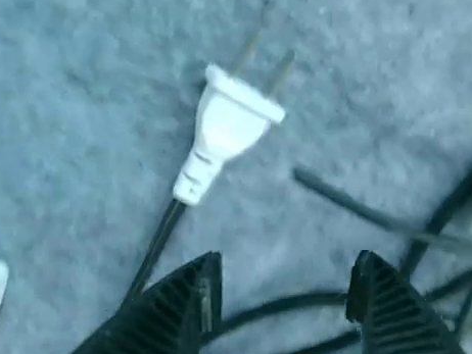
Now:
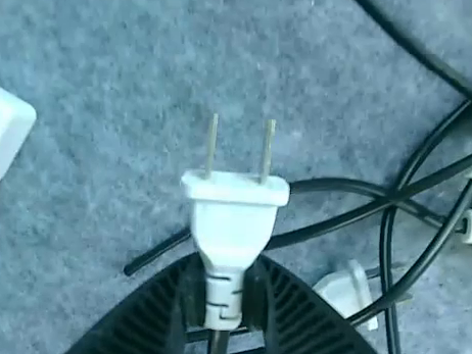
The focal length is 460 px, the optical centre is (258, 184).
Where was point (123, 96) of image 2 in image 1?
[91, 236]
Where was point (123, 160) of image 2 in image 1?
[104, 298]
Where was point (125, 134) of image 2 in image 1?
[102, 273]
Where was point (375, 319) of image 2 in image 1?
out of view
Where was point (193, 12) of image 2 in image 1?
[146, 138]
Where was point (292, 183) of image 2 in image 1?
[284, 293]
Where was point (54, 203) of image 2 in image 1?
[46, 348]
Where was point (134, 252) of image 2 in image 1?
out of view
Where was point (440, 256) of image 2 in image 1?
hidden
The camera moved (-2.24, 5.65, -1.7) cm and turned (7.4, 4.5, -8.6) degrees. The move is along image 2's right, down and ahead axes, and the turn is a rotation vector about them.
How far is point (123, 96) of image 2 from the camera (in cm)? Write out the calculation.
In image 1: (91, 236)
Lens distortion: small
Corrected for the turn = (91, 236) rotated by (-7.4, -4.5, 8.6) degrees = (34, 270)
Disparity in y = 270 - 96 = 174 px
Pixels from centre = 270 - 184 = 86 px
Depth = (focal length * move down - pixels from centre * move ahead) / disparity = (460 * 5.65 - 86 * (-1.7)) / 174 = (2599 - (-146.2)) / 174 = 2745.2 / 174 = 15.8 cm
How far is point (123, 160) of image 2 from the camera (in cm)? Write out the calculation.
In image 1: (104, 298)
Lens distortion: small
Corrected for the turn = (104, 298) rotated by (-7.4, -4.5, 8.6) degrees = (34, 339)
Disparity in y = 339 - 160 = 179 px
Pixels from centre = 339 - 184 = 155 px
Depth = (focal length * move down - pixels from centre * move ahead) / disparity = (460 * 5.65 - 155 * (-1.7)) / 179 = (2599 - (-263.5)) / 179 = 2862.5 / 179 = 16.0 cm
